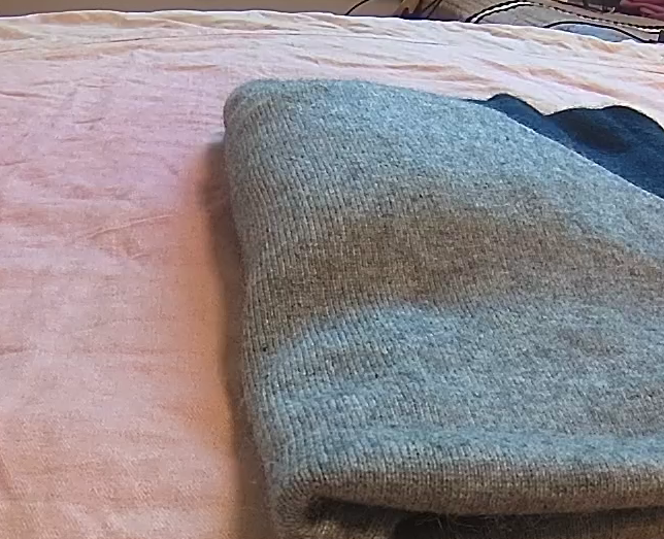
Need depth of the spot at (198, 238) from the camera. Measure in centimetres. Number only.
27.1
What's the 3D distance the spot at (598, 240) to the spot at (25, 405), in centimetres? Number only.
17.3
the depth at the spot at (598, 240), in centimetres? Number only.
23.1
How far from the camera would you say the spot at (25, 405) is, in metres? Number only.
0.182
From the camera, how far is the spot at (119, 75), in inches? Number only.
19.1
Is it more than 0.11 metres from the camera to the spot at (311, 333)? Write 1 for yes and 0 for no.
1
